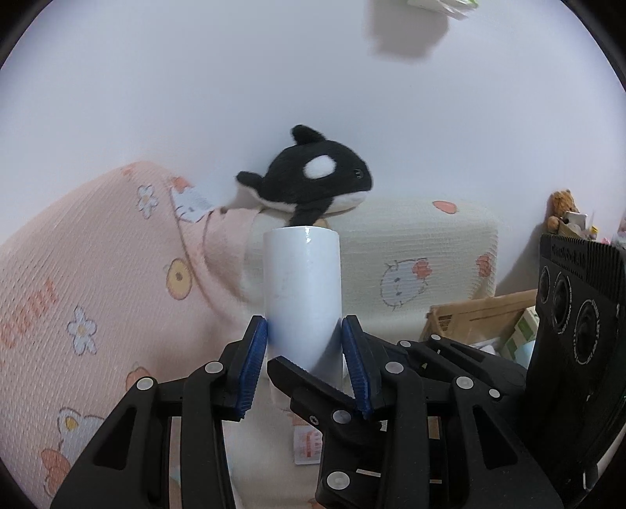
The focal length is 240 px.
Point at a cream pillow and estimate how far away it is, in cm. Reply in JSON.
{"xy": [411, 250], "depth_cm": 40.7}
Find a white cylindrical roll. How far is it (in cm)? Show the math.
Position in the image: (301, 289)
Edges: (264, 308), (341, 306)
Span in the image = sqrt((341 - 264)**2 + (308 - 306)**2) = 77 px
Physical span ~ 4.1 cm
Distance from the camera = focal length * physical span / span in the image = 240 * 4.1 / 77 = 12.8 cm
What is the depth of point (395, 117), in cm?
38.9
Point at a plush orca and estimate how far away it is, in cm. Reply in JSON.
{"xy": [309, 175], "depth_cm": 34.8}
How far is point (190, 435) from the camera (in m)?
0.05
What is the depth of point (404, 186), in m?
0.47
